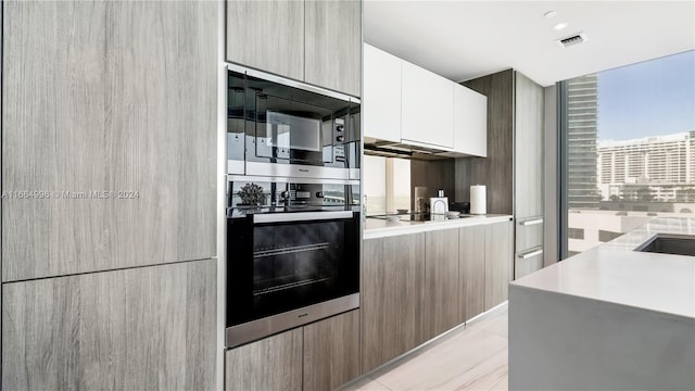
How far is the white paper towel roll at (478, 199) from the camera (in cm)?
328.7
